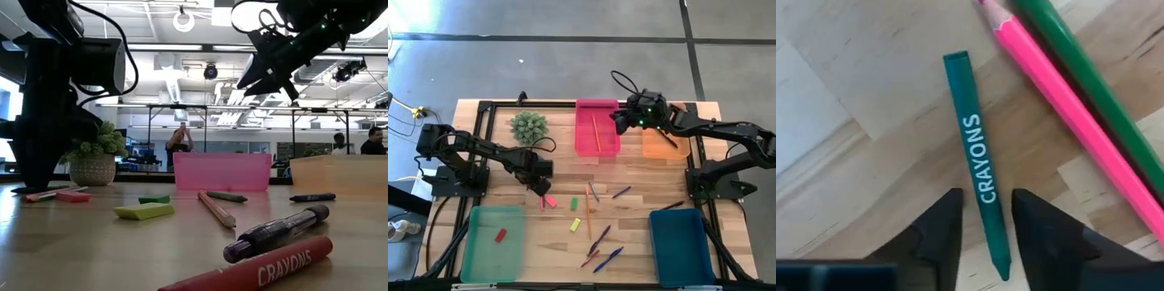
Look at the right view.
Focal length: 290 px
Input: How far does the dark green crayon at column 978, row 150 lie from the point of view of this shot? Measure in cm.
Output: 9 cm.
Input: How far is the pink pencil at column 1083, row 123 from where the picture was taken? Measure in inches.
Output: 4 in.
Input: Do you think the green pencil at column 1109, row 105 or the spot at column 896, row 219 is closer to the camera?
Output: The green pencil at column 1109, row 105.
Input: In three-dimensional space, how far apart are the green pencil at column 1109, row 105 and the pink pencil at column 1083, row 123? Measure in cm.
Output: 1 cm.
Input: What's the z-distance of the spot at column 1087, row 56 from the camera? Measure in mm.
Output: 87 mm.
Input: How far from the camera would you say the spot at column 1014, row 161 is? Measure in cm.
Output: 10 cm.
